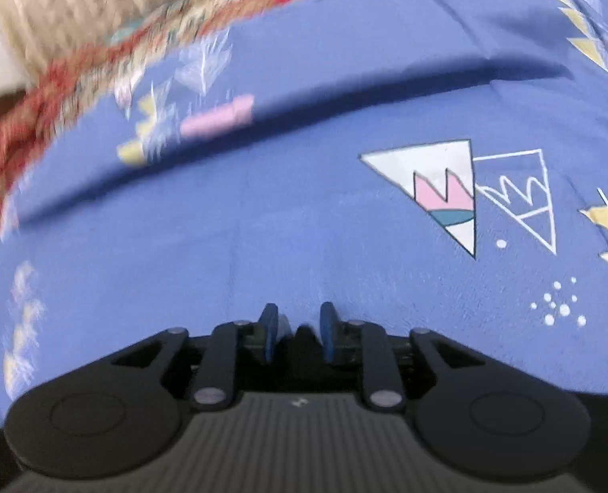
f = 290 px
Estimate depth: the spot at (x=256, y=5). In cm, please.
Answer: 28.5 centimeters
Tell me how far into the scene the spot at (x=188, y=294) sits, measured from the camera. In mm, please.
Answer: 187 millimeters
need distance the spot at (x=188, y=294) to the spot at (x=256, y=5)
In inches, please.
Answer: 14.0 inches
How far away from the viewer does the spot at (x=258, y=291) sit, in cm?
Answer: 17.0 centimeters
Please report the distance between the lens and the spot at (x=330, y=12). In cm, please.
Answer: 25.0 centimeters
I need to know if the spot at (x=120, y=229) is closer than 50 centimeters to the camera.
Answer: yes
